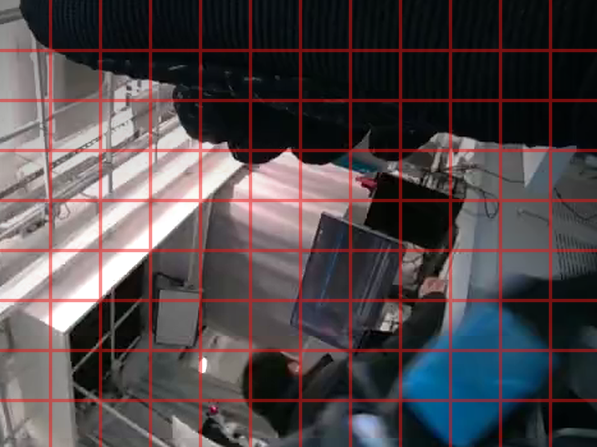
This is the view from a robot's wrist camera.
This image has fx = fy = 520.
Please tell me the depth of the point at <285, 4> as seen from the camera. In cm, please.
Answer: 7
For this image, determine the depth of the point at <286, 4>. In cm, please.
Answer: 7
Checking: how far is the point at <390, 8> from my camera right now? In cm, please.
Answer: 7
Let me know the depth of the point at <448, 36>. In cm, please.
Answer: 7
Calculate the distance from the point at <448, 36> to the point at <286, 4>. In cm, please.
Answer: 2
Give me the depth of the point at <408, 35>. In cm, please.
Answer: 7
